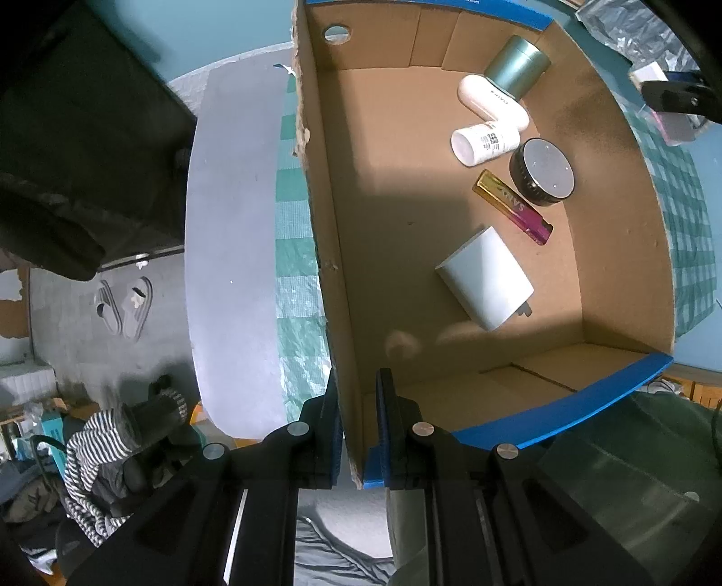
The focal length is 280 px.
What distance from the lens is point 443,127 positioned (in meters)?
0.201

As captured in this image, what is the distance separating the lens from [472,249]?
0.173m

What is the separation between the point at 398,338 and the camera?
7.89 inches

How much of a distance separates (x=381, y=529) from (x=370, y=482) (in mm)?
576

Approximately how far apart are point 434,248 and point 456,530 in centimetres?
18.7

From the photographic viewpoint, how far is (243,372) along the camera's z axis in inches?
7.90

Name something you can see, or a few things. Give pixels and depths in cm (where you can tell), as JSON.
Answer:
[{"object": "gold-and-pink lighter", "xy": [512, 206], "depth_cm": 19.2}, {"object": "grey-green can", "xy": [517, 68]}, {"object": "black round tin", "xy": [542, 172], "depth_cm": 17.3}]

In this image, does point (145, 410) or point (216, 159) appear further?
point (145, 410)

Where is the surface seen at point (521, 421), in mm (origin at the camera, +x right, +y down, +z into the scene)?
(76, 55, 104)

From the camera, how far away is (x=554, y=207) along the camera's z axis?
20.2cm

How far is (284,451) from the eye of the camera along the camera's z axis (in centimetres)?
6.7

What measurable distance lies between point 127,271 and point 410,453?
4.418 ft

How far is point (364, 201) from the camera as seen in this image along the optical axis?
20.1cm

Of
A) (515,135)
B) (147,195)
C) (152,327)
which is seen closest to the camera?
(515,135)

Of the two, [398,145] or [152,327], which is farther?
[152,327]

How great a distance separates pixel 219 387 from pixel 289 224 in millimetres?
144

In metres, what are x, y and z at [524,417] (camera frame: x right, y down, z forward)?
(0.078, 0.054, 0.106)

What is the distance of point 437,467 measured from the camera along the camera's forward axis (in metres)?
0.061
